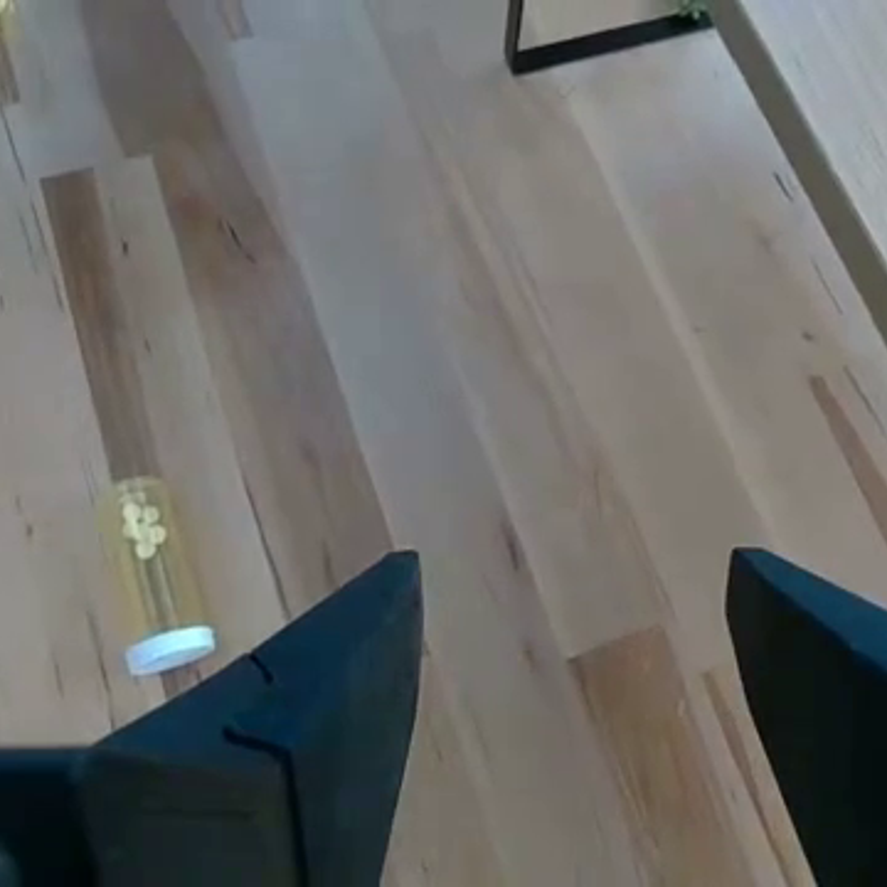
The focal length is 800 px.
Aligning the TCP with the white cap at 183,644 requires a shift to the left.
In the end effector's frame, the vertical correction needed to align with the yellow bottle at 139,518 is 6.9 cm down.
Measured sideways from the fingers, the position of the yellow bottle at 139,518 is 14.4 cm left.
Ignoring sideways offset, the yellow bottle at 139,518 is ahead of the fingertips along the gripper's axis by 16.0 cm.
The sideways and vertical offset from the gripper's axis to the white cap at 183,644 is 11.9 cm left and 9.7 cm down.
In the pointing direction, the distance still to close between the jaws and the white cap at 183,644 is 12.4 cm.
